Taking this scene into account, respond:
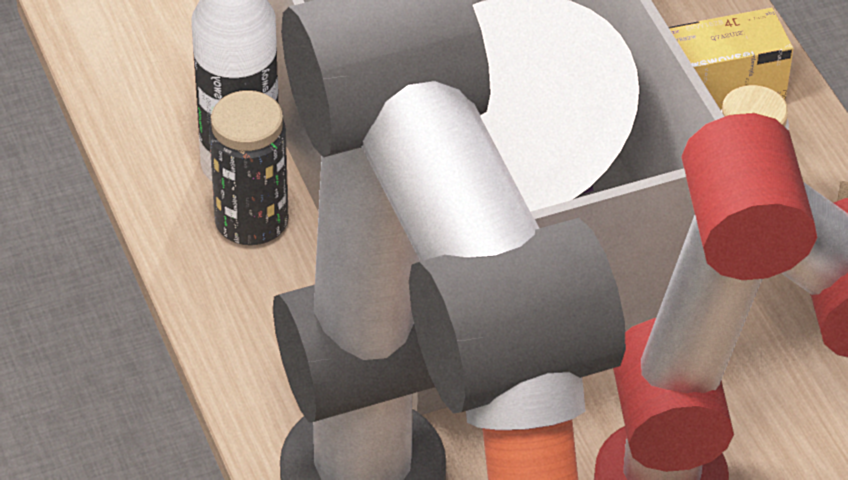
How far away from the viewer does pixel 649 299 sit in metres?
2.503

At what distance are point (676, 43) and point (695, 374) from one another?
36.0 cm

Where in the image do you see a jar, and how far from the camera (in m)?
(249, 168), 2.545 m

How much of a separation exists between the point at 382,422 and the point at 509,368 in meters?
0.431

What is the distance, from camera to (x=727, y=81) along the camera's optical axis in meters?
2.711

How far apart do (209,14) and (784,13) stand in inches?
69.37

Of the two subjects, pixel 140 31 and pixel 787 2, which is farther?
pixel 787 2

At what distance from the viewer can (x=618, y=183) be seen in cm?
268.5

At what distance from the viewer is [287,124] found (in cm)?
268.5

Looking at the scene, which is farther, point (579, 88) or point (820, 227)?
point (579, 88)

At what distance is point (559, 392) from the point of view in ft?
6.341

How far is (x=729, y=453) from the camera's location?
2.478 meters

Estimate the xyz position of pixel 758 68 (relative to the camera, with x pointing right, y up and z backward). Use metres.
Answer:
(0.319, 0.163, -2.709)

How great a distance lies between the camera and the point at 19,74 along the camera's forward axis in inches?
158.81

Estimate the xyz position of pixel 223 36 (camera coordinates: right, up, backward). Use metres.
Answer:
(-0.179, 0.181, -2.533)

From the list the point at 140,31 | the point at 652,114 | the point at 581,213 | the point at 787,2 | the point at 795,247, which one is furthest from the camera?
the point at 787,2

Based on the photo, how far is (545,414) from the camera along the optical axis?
193.0cm

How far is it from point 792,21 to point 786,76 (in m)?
1.419
